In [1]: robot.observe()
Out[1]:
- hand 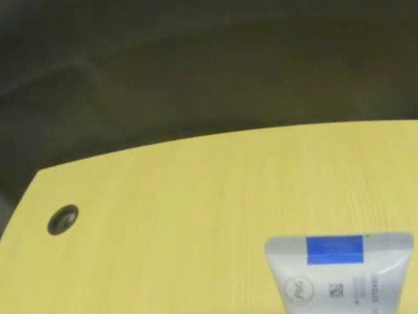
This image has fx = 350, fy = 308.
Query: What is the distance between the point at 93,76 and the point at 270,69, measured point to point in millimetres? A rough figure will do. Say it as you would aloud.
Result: Two hundred sixty-nine millimetres
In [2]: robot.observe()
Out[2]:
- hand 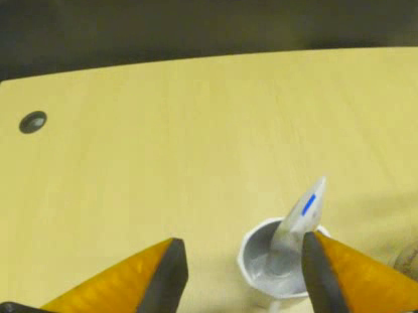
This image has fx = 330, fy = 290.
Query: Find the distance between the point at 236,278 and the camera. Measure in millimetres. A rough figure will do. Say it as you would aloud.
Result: Three hundred twenty-six millimetres
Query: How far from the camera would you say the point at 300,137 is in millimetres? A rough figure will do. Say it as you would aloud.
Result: Four hundred forty-six millimetres
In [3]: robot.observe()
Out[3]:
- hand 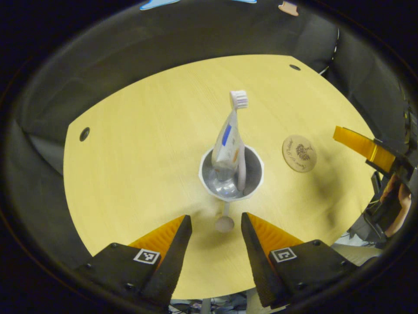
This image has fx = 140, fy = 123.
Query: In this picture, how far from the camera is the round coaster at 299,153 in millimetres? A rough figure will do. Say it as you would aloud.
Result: Two hundred seventy-two millimetres
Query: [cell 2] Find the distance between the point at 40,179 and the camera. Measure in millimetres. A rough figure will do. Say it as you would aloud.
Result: Four hundred eighteen millimetres
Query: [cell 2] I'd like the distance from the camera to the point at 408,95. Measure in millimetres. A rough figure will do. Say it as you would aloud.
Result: Four hundred eighty-six millimetres
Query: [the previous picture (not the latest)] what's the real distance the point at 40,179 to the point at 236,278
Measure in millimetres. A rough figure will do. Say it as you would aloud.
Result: Three hundred five millimetres
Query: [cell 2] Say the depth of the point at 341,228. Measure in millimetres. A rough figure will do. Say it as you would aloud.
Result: Three hundred fifty millimetres
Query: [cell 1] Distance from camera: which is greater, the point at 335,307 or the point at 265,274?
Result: The point at 265,274
